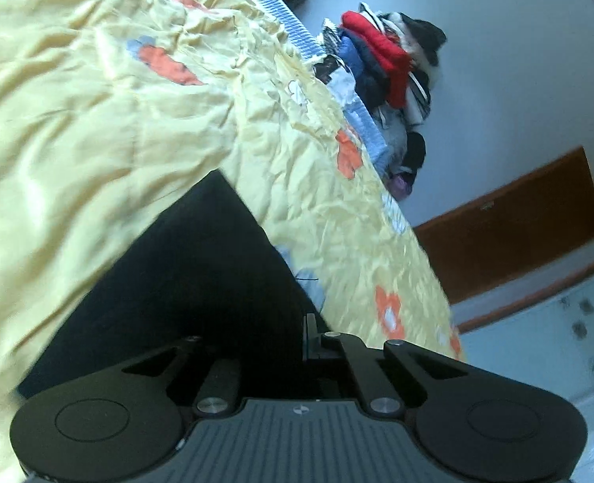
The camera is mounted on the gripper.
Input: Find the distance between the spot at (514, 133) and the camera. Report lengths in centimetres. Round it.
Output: 181 centimetres.
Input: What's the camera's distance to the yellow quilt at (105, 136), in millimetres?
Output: 154 millimetres.
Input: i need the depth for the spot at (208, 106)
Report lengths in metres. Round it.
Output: 0.25 metres.
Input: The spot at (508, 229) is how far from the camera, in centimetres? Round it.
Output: 209 centimetres.
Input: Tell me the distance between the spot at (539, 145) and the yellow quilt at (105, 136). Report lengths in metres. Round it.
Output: 2.79 metres.
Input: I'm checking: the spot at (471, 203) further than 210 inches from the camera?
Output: No.
